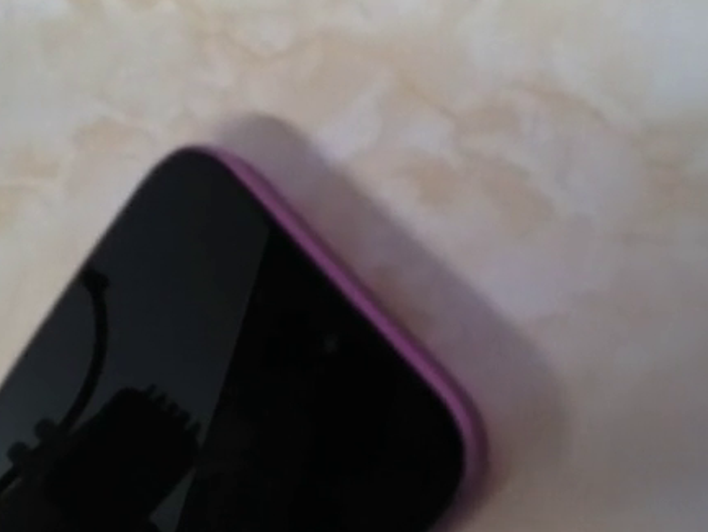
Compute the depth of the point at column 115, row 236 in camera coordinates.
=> 5.2 inches
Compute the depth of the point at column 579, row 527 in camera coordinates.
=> 4.1 inches
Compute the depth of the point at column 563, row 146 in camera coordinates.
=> 4.4 inches
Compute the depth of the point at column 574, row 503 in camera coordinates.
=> 4.2 inches
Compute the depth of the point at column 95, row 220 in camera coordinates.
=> 5.8 inches
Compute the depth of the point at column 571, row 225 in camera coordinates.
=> 4.4 inches
